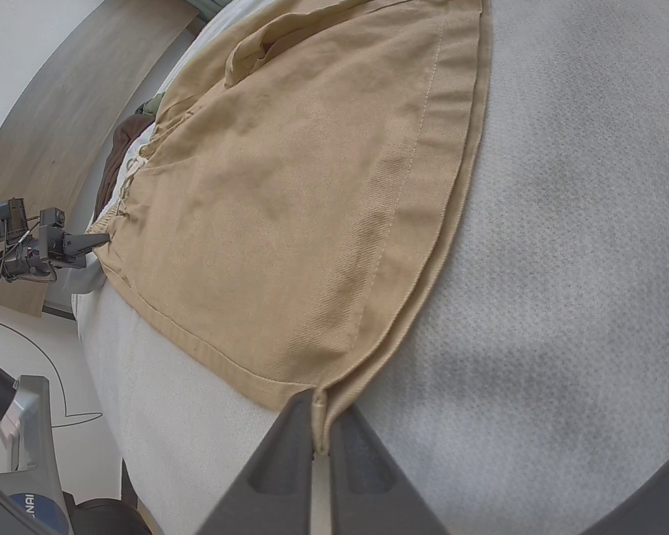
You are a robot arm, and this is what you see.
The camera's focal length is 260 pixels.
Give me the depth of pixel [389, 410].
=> 7.5 cm.
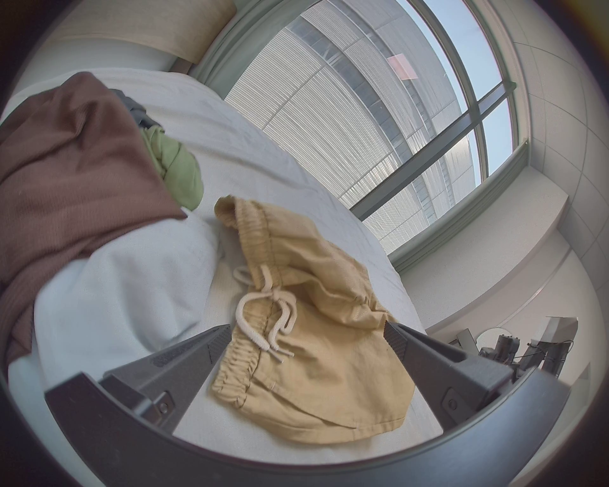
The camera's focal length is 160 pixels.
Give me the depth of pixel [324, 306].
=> 19.6 cm.
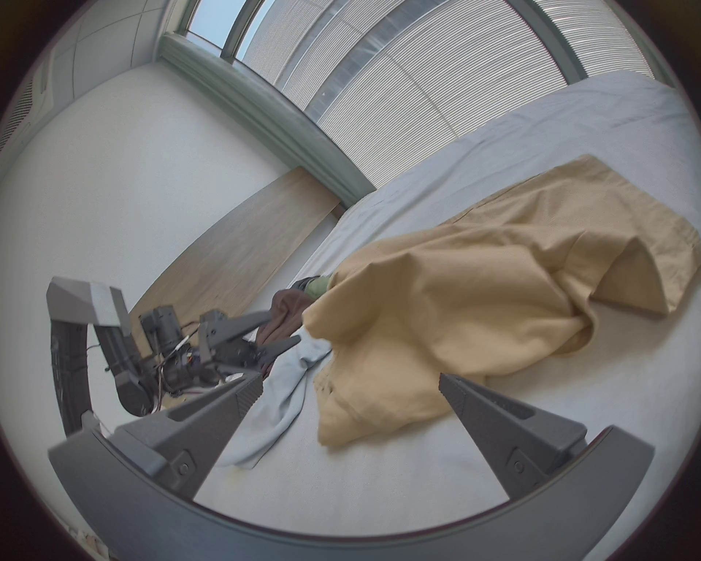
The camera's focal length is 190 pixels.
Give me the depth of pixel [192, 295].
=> 65.8 cm.
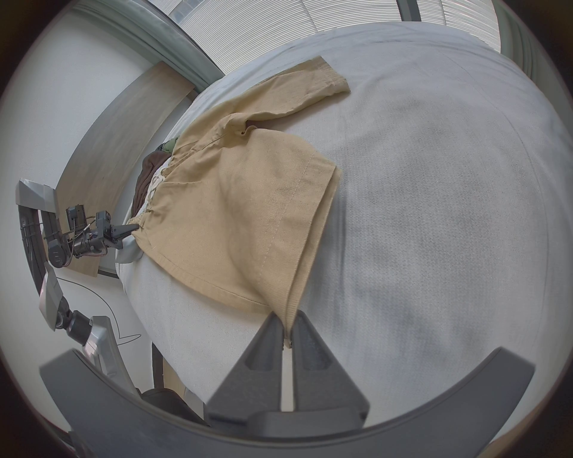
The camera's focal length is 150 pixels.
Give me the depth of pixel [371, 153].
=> 12.4 cm.
